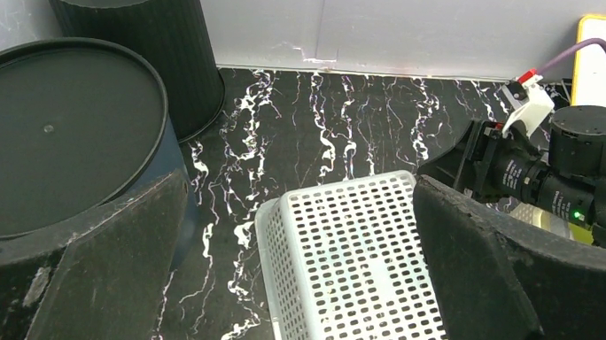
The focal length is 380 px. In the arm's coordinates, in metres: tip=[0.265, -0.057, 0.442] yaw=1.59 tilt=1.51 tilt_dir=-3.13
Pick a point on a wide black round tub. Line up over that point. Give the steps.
Wide black round tub: at (42, 138)
Where the gripper would land: (280, 297)
Error right in the image: about -0.234 m
Error up in the image: about 0.138 m
Image right, in the arm's axes = (cos(yaw), sin(yaw)) = (cos(1.59), sin(1.59)) = (-0.019, 1.000)
Image up, in the arm's axes = (-sin(yaw), cos(yaw)) = (-1.000, -0.019)
Move = error right * image right + error up * image up = -0.234 * (-0.019, 1.000) + 0.138 * (-1.000, -0.019) = (-0.134, -0.237) m
Target = tip + move = (0.265, -0.057) + (-0.134, -0.237) = (0.131, -0.294) m
Length of the move = sqrt((-0.134)^2 + (-0.237)^2) = 0.272 m
Lined up already (within 0.02 m)? 0.272 >= 0.02, so no
